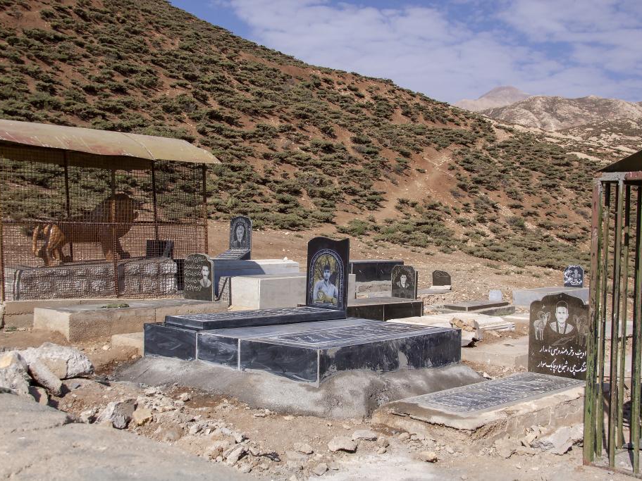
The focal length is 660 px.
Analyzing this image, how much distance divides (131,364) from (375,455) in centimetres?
434

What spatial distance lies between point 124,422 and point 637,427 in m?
4.40

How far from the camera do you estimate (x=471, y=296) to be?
17467mm

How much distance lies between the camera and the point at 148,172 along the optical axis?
1770 centimetres

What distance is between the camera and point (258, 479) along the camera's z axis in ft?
15.7

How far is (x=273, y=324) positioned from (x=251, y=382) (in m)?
2.14

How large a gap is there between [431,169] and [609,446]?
4174 centimetres

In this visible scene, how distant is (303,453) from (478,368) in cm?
456

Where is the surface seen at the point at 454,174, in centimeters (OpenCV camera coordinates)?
(931, -461, 4576)

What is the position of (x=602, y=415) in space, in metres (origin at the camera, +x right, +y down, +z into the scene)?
(2.30, 1.43, 5.36)

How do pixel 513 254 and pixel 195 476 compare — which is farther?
pixel 513 254

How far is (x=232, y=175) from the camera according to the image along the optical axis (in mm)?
34581

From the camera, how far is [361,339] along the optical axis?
8.06 m

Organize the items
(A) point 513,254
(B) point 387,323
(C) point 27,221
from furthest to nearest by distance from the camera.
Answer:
(A) point 513,254 > (C) point 27,221 > (B) point 387,323

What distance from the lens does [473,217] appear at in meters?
39.3

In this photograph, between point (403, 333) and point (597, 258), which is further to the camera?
point (403, 333)

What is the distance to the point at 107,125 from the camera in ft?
114

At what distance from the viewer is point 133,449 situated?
490cm

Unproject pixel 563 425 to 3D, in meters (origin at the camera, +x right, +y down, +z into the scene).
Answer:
(2.58, 1.97, 6.98)

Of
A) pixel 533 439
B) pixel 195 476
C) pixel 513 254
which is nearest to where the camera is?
pixel 195 476

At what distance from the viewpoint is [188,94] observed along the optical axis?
43.4m

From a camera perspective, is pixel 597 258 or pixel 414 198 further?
pixel 414 198

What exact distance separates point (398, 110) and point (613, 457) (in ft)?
174
